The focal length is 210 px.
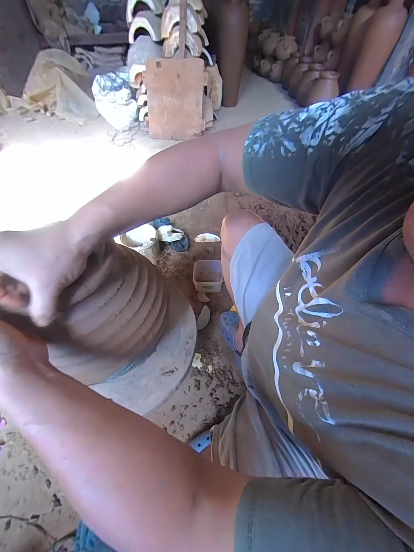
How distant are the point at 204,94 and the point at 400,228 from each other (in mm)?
2189

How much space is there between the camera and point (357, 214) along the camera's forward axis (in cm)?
21.2

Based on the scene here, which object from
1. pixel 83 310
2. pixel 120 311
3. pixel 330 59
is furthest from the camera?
pixel 330 59

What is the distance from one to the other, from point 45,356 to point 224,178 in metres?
0.352

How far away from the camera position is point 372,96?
204mm

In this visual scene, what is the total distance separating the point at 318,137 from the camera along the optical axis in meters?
0.234

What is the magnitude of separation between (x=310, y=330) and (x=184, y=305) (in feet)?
1.422

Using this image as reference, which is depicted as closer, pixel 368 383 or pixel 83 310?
pixel 368 383

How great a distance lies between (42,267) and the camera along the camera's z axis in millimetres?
234

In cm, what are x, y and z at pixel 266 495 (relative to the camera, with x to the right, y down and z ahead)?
(4.6, 17.1, 16.3)

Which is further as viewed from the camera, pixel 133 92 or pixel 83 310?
pixel 133 92

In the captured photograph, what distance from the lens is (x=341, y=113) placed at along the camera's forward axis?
218 millimetres

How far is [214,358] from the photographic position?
0.793 m

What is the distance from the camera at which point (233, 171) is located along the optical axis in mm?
325

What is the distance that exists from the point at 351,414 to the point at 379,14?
8.619ft

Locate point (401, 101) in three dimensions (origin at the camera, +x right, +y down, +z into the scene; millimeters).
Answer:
(171, -154, 185)

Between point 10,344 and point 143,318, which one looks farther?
point 143,318

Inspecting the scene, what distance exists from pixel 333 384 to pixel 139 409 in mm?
442

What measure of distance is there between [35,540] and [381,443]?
866 mm

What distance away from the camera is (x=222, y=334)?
83.5cm

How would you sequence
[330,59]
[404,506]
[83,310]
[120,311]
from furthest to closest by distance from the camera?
[330,59]
[120,311]
[83,310]
[404,506]

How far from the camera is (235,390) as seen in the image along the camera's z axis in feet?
2.398

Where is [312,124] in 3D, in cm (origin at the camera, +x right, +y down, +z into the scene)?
(11.9, -17.0, 23.6)
